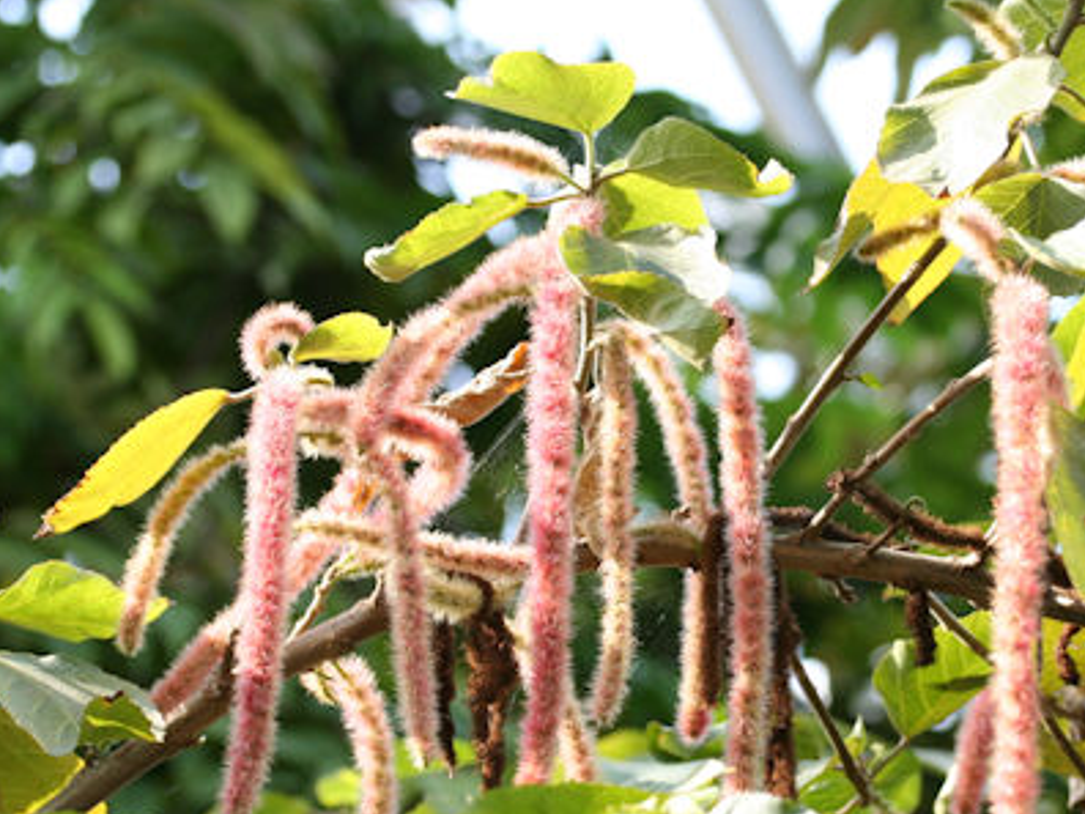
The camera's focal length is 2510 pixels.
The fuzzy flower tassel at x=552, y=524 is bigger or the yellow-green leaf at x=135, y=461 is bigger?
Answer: the fuzzy flower tassel
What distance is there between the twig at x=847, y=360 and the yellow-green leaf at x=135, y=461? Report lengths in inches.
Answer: about 13.1in
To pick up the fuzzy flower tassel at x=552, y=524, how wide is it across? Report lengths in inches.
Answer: about 0.7in
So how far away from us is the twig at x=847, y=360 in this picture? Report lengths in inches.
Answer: about 44.9in
